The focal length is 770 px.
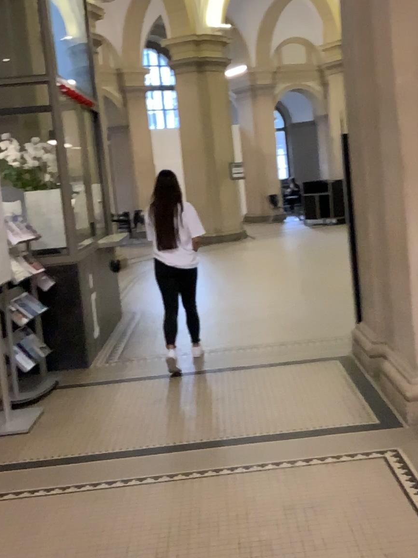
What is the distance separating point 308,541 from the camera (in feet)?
10.6

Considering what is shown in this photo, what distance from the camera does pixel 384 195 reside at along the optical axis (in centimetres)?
467

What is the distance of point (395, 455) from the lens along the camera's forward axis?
403 centimetres

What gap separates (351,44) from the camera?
474 centimetres

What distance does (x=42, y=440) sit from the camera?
4846mm

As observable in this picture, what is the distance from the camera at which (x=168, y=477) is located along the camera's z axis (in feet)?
13.5

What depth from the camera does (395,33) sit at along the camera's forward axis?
4.32 metres

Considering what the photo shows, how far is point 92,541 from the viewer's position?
3484 millimetres

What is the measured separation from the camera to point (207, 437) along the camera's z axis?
4.59 meters
